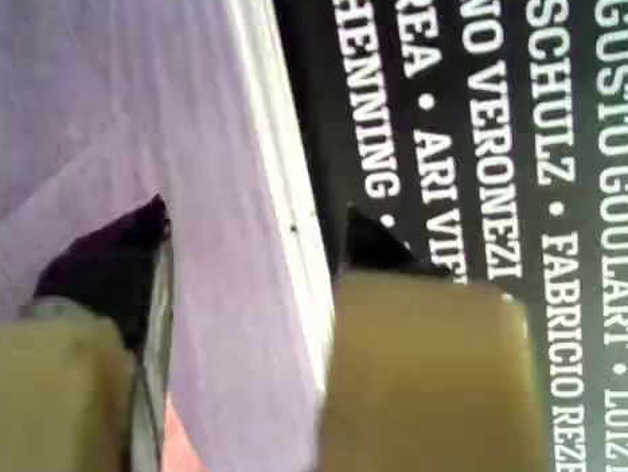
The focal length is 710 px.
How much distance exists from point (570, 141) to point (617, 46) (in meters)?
0.070

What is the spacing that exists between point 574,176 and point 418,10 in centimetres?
16.7

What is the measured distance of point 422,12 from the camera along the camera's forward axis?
49.3cm

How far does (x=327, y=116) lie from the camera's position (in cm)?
53.9

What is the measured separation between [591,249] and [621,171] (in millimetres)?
65

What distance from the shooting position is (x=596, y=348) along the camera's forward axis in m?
0.602

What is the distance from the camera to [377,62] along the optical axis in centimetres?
51.4

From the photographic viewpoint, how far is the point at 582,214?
21.49 inches

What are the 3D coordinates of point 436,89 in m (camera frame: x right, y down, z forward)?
(0.087, -0.104, 0.518)

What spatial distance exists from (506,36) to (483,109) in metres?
0.052

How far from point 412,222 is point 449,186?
42 millimetres

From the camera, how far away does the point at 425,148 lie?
0.541m

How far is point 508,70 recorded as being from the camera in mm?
506

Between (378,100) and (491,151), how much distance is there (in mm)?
91

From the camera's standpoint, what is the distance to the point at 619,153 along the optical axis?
52.1 centimetres

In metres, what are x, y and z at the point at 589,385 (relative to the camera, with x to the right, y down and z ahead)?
(0.238, 0.129, 0.623)

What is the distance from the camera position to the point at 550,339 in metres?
0.606

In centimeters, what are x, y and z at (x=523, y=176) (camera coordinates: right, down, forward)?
(15.5, -4.3, 54.0)
